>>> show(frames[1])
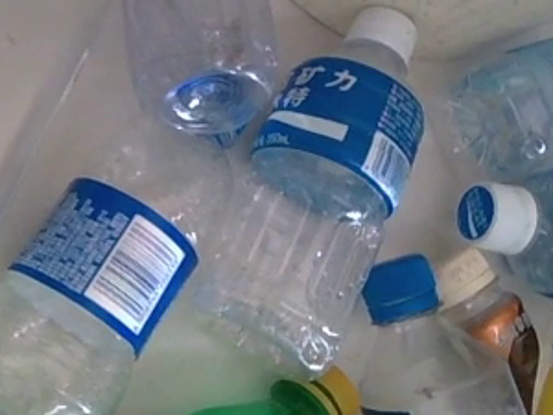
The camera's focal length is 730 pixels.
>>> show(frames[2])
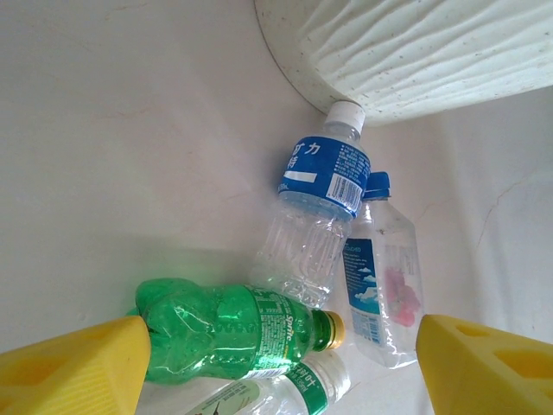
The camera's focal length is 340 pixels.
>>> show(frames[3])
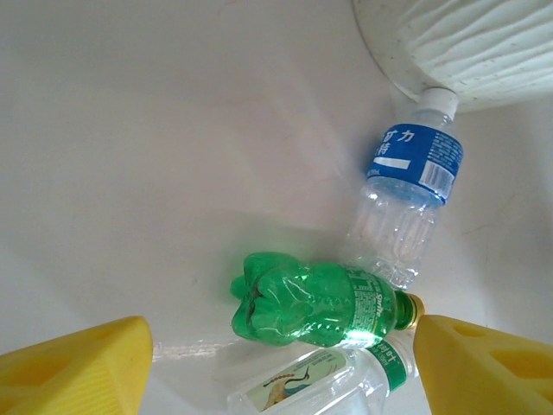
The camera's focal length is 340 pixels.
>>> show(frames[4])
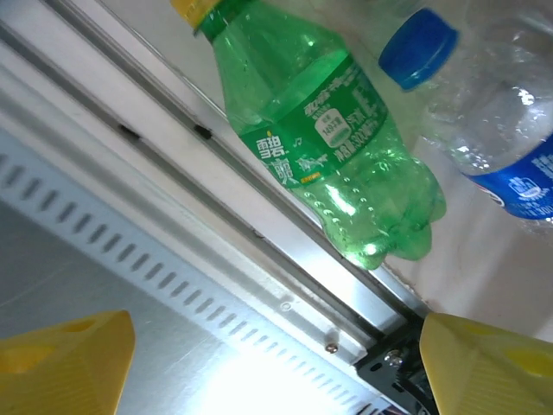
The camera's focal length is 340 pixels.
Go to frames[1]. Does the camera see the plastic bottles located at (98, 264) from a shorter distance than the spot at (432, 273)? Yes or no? yes
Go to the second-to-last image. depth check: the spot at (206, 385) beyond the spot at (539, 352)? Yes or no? yes
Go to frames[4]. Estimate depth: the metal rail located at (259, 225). about 22.0 cm
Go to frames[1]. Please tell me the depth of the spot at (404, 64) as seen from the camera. about 32.3 cm
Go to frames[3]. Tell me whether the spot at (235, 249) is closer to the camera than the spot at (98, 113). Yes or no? no
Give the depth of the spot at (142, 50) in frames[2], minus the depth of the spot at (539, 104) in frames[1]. -10.2 cm
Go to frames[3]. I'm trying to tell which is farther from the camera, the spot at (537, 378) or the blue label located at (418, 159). the blue label located at (418, 159)
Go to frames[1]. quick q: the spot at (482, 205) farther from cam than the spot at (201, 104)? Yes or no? yes
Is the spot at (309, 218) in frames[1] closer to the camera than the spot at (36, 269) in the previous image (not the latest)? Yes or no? no
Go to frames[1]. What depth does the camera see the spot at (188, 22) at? about 24.2 cm
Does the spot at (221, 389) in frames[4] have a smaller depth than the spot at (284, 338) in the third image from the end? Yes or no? no
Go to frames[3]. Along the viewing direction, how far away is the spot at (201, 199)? about 24.8 cm
